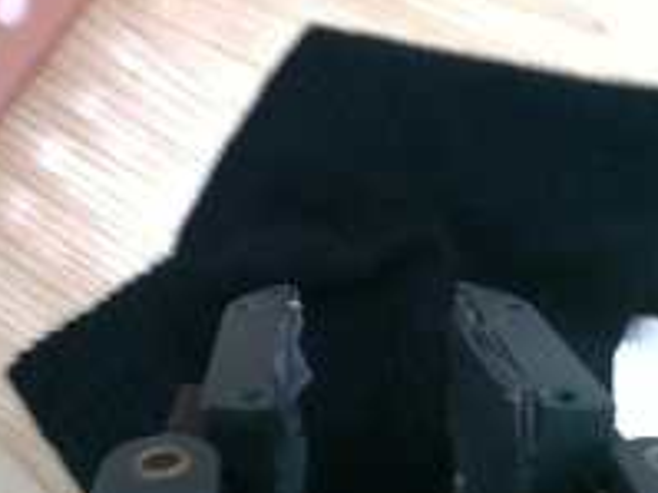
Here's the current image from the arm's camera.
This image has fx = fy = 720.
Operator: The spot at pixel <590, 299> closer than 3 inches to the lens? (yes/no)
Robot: no
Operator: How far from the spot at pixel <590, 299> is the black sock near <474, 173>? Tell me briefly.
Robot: Roughly 1.3 inches.
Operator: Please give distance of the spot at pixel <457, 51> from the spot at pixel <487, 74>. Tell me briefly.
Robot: Approximately 0.4 inches.
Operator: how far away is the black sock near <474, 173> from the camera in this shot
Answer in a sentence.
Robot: It's roughly 5.8 inches from the lens.
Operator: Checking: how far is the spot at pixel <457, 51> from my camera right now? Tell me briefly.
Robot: Roughly 6.2 inches from the viewpoint.
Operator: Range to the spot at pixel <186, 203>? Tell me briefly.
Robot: 6.3 inches or so.
